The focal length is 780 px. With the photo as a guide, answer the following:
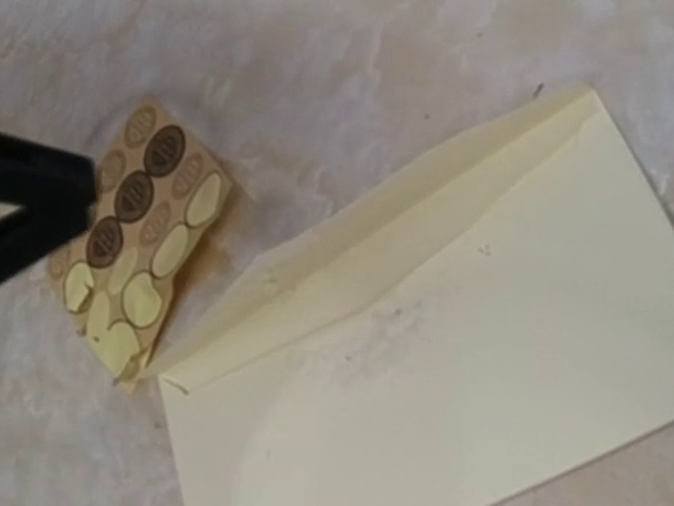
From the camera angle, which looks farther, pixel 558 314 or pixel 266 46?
pixel 266 46

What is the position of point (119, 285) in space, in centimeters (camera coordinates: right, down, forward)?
(-10.6, 1.5, 37.5)

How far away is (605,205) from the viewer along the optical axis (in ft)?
0.79

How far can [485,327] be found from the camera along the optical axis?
0.25m

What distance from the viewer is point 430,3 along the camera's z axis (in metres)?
0.31

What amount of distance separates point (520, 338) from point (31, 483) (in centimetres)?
27.9

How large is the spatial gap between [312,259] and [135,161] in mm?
139

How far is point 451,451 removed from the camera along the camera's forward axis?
0.816 feet

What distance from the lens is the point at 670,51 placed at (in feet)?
0.79

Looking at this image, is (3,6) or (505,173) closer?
(505,173)

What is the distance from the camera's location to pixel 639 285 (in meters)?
0.23

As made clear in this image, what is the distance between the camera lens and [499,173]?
26.7 cm

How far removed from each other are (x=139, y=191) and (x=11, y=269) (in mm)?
170

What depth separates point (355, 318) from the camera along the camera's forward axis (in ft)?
0.94

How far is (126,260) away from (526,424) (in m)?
0.22

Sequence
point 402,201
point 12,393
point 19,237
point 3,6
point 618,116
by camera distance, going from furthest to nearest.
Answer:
point 3,6 → point 12,393 → point 402,201 → point 618,116 → point 19,237

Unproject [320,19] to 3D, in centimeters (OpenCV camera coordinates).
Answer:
(-0.8, -10.5, 34.4)

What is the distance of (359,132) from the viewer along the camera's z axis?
31.1 cm

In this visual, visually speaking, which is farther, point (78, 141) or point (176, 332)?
point (78, 141)

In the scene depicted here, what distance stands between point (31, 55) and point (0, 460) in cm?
27.0

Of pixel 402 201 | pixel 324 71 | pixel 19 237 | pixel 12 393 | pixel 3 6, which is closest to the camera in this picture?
pixel 19 237

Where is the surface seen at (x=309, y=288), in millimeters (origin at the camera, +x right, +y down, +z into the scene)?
(-11, 14, 306)

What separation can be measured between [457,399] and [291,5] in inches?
8.08
